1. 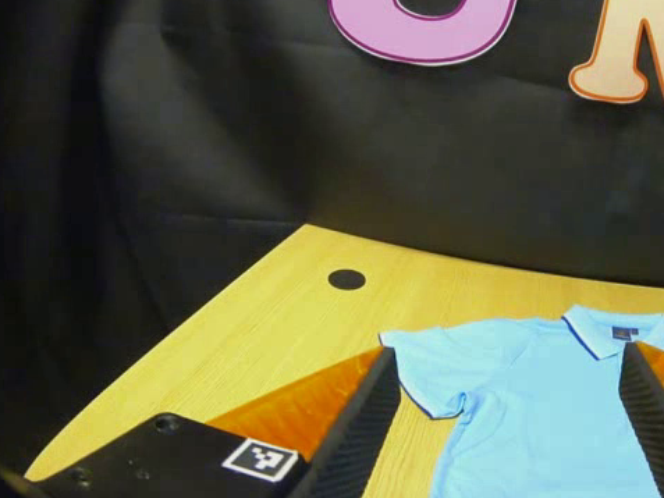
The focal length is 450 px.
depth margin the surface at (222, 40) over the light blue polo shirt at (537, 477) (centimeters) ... 32
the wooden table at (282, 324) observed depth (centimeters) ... 53
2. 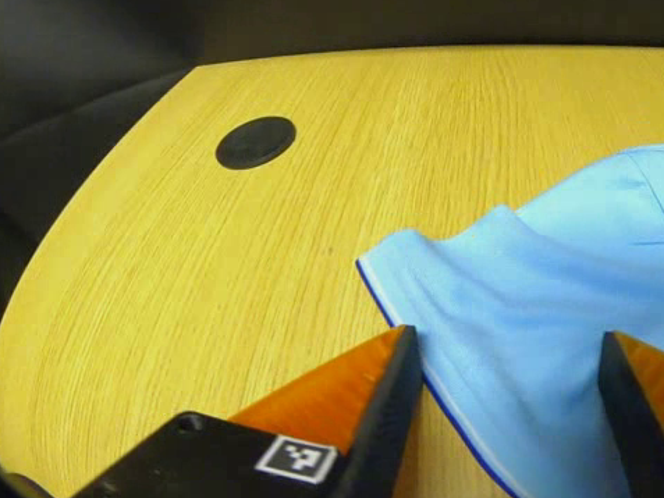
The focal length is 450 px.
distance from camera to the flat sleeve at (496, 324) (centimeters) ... 15
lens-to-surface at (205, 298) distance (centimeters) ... 21
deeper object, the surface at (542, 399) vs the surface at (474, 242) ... surface at (474, 242)
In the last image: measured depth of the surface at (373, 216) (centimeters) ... 21
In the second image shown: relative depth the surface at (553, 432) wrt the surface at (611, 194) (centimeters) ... -4
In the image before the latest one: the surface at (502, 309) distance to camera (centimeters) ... 55
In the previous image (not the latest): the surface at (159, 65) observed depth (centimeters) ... 67
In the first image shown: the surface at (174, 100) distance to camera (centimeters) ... 69
